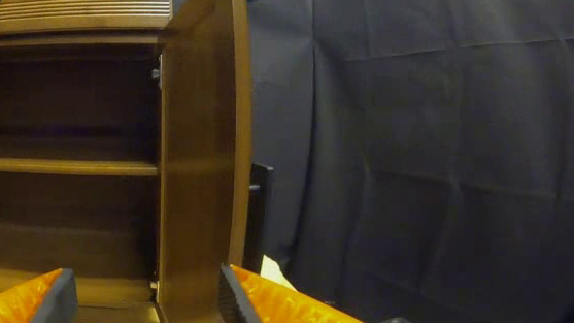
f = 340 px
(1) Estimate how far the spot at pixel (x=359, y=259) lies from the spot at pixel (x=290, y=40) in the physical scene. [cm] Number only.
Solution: 93.7
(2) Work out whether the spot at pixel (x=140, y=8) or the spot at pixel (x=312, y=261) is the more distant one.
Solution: spot at pixel (x=312, y=261)
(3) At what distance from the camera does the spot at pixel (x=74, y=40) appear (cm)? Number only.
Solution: 38.1
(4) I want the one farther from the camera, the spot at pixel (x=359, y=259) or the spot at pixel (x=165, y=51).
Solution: spot at pixel (x=359, y=259)
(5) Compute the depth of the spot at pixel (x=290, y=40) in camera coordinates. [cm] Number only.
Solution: 121.3
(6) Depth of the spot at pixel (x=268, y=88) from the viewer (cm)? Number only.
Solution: 120.6
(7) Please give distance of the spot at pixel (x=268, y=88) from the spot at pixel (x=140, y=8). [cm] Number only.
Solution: 81.4
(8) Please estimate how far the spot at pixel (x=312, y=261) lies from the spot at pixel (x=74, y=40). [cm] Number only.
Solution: 125.2
